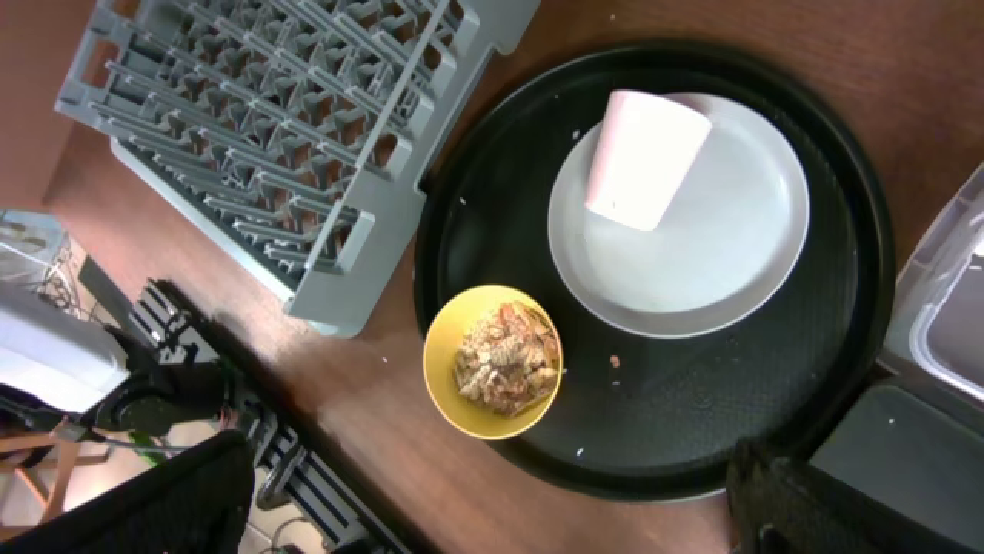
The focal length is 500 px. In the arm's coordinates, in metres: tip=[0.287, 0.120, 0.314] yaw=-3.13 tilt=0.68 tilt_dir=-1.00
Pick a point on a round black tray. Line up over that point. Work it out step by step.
Round black tray: at (637, 433)
Where the gripper would land: (653, 373)
Error right in the picture ≈ -0.014 m
Error up in the picture ≈ -0.046 m
Picture right, in the arm's axes = (cos(yaw), sin(yaw)) = (cos(-3.13), sin(-3.13)) = (-1.000, -0.012)
Picture up, in the arm's axes = (-sin(yaw), cos(yaw)) = (0.012, -1.000)
Move = error right × picture right + error up × picture up = -0.014 × (-1.000, -0.012) + (-0.046) × (0.012, -1.000) = (0.013, 0.046) m
New position = tip + move = (0.287, 0.120) + (0.013, 0.046) = (0.300, 0.166) m
Distance to move = √(0.013² + 0.046²) = 0.048 m
Already lined up (within 0.02 m)? 0.048 ≥ 0.02, so no
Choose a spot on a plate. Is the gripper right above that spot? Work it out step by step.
Plate: at (678, 279)
Where the gripper would land: (653, 373)
Error right in the picture ≈ 0.021 m
Error up in the picture ≈ 0.073 m
Picture right, in the arm's axes = (cos(yaw), sin(yaw)) = (cos(-3.13), sin(-3.13)) = (-1.000, -0.012)
Picture up, in the arm's axes = (-sin(yaw), cos(yaw)) = (0.012, -1.000)
Move = error right × picture right + error up × picture up = 0.021 × (-1.000, -0.012) + 0.073 × (0.012, -1.000) = (-0.020, -0.073) m
New position = tip + move = (0.287, 0.120) + (-0.020, -0.073) = (0.267, 0.047) m
Distance to move = √((-0.020)² + (-0.073)²) = 0.076 m
Lined up (within 0.02 m)? 0.076 ≥ 0.02, so no
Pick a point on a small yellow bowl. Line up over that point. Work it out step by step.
Small yellow bowl: at (483, 423)
Where the gripper would land: (653, 373)
Error right in the picture ≈ -0.134 m
Error up in the picture ≈ -0.043 m
Picture right, in the arm's axes = (cos(yaw), sin(yaw)) = (cos(-3.13), sin(-3.13)) = (-1.000, -0.012)
Picture up, in the arm's axes = (-sin(yaw), cos(yaw)) = (0.012, -1.000)
Move = error right × picture right + error up × picture up = -0.134 × (-1.000, -0.012) + (-0.043) × (0.012, -1.000) = (0.133, 0.045) m
New position = tip + move = (0.287, 0.120) + (0.133, 0.045) = (0.420, 0.165) m
Distance to move = √(0.133² + 0.045²) = 0.140 m
Already lined up (within 0.02 m)? 0.140 ≥ 0.02, so no
